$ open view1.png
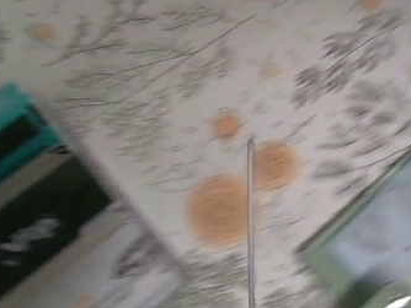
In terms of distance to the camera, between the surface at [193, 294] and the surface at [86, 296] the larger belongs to the surface at [193, 294].
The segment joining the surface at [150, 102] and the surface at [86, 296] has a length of 126mm.
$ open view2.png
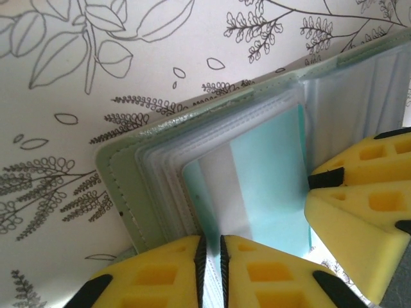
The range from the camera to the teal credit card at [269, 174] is 100mm.
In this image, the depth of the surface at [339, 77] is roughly 104mm.
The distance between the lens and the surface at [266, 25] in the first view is 321mm.
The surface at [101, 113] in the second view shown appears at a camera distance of 70mm.
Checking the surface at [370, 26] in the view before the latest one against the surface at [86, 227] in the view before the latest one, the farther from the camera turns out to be the surface at [370, 26] in the view before the latest one.
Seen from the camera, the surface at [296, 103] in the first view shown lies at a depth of 303mm.
